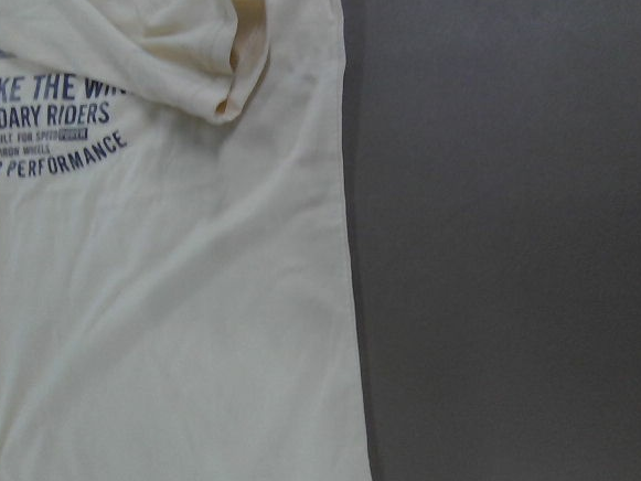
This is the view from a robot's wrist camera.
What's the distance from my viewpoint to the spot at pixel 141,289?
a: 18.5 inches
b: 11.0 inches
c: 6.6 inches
b

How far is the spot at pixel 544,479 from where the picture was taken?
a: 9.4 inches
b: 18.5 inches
a

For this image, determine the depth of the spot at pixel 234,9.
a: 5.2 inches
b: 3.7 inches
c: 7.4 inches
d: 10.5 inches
d

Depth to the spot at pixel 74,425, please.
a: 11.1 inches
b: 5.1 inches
a

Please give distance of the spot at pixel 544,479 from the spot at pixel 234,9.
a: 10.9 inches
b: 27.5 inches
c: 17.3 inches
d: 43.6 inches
a

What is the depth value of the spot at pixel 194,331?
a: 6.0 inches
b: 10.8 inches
b

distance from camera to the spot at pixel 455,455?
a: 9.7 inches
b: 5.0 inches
a

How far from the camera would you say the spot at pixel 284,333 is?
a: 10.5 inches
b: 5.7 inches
a

